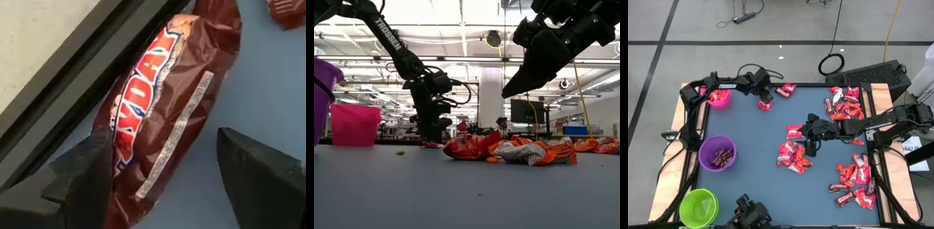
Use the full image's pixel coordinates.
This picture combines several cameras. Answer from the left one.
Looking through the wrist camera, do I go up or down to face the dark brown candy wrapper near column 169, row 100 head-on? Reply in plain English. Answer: Up, in the camera frame.
